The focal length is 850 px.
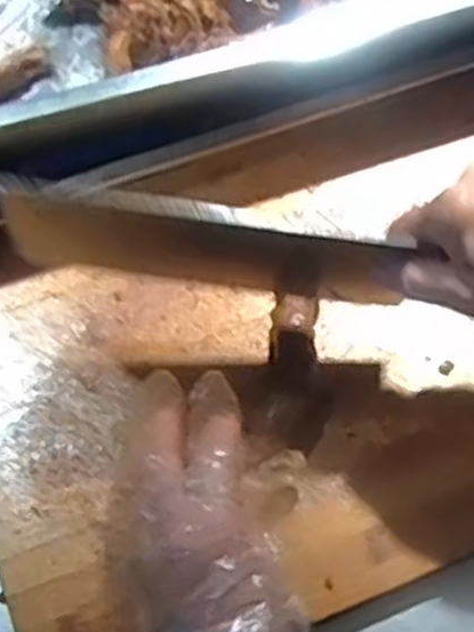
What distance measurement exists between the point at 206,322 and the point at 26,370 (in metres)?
0.104

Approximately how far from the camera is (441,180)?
52.7 centimetres

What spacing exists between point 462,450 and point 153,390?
0.170m

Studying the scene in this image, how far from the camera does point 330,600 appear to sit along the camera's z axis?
16.56 inches

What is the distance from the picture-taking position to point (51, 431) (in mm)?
472

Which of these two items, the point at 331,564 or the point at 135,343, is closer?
the point at 331,564

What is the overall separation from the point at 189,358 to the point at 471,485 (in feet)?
0.568

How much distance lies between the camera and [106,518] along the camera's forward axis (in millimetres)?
450

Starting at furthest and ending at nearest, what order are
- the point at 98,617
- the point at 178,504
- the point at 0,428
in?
the point at 0,428 → the point at 98,617 → the point at 178,504

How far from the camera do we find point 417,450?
1.482ft

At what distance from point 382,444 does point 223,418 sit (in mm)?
95

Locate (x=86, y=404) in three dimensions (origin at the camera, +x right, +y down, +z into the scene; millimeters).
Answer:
(-83, 49, 476)

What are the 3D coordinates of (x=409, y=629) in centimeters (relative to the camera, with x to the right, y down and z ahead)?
(9.3, 16.8, 43.5)

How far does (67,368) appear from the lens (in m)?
0.485

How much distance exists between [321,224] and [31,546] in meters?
0.248

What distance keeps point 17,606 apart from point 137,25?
1.048 ft

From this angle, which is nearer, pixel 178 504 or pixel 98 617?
pixel 178 504

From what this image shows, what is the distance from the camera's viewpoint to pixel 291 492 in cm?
44.4

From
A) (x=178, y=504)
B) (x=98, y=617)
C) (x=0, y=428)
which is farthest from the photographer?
(x=0, y=428)

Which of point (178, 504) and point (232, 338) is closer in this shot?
point (178, 504)

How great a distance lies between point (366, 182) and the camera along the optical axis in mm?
523

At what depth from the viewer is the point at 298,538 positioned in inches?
17.11

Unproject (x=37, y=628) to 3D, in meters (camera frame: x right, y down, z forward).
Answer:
(-0.102, 0.159, 0.425)
